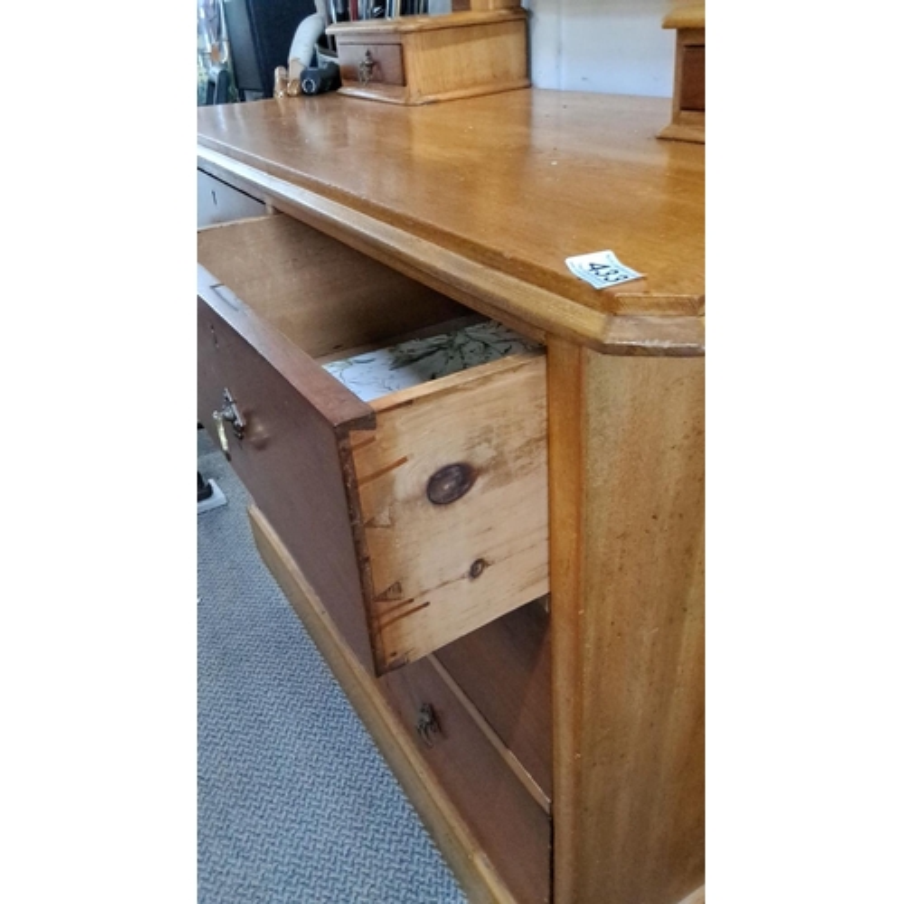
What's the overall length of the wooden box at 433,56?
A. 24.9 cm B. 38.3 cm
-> A
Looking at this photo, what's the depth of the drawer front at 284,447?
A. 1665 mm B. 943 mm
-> B
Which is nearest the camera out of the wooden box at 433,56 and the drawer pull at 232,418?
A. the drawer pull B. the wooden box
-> A
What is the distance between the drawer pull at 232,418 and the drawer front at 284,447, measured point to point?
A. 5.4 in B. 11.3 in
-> A
